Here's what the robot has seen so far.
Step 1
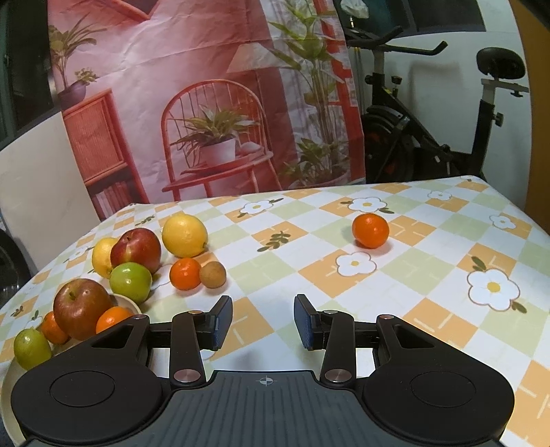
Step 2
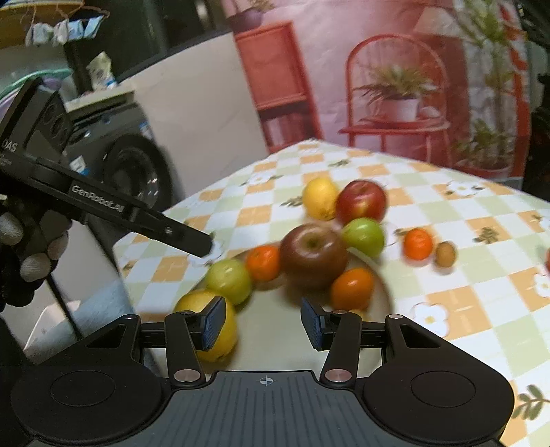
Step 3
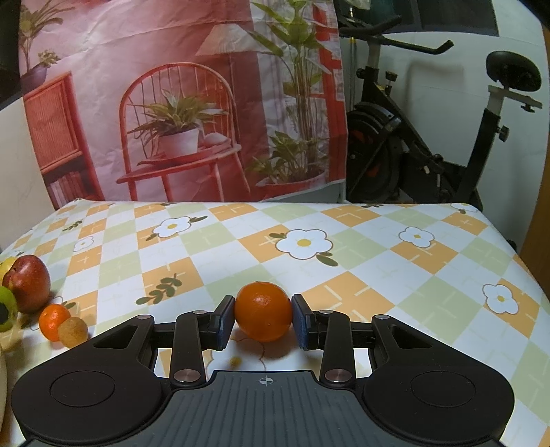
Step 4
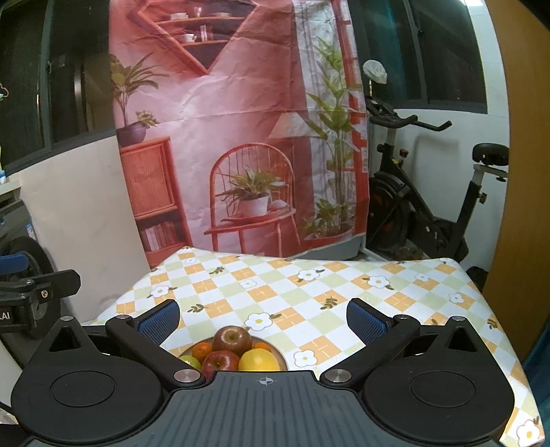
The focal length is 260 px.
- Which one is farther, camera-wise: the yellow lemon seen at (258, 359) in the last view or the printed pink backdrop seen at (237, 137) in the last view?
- Probably the printed pink backdrop.
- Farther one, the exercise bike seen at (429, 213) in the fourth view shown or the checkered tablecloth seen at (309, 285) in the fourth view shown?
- The exercise bike is farther.
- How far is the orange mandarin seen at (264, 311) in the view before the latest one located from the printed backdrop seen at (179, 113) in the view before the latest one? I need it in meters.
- It comes to 0.831 metres.
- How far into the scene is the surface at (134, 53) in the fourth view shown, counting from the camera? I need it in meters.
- I'd estimate 0.725 metres.
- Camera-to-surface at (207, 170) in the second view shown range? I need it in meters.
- It's roughly 1.341 metres from the lens.
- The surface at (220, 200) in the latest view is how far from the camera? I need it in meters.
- The surface at (220, 200) in the latest view sits about 1.098 metres away.
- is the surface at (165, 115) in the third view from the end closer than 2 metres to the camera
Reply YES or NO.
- YES
